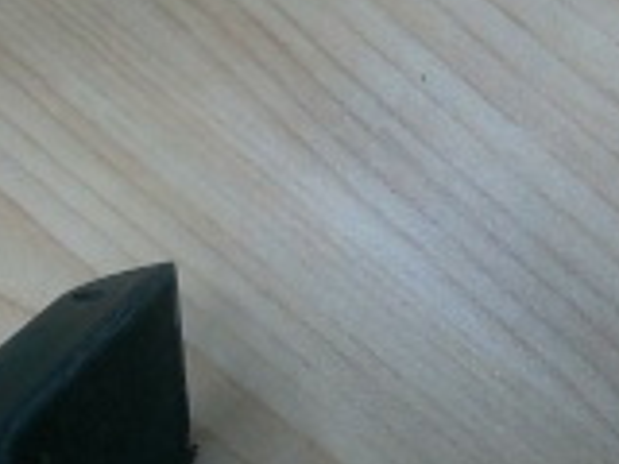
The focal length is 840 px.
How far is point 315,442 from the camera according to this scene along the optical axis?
10.1 centimetres

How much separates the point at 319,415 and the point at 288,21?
65 millimetres

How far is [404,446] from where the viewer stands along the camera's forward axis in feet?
0.325

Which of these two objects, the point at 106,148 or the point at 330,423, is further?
the point at 106,148

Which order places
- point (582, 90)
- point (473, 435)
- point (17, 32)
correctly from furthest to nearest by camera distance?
point (17, 32) → point (582, 90) → point (473, 435)

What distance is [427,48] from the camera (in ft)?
0.425

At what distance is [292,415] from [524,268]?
0.035 meters

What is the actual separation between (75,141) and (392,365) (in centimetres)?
5.8

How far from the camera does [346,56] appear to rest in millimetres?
131

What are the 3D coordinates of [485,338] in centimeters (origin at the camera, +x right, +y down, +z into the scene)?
(2.2, 1.4, 10.4)

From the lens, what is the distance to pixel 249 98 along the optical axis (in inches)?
5.08

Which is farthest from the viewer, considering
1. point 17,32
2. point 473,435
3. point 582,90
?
point 17,32

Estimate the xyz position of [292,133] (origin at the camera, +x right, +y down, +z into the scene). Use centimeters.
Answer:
(-0.2, -1.4, 12.5)

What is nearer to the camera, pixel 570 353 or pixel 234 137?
pixel 570 353

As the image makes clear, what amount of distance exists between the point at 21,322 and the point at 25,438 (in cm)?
5.5

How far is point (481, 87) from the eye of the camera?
0.408 ft

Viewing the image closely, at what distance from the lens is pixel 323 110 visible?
4.96 inches

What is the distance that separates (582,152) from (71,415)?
0.259ft

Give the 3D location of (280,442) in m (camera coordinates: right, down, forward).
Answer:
(-0.003, 0.025, 0.102)

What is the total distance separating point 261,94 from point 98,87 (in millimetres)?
25

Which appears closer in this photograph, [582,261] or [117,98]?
[582,261]

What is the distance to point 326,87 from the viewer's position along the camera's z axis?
0.421ft

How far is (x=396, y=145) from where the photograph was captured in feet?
0.397
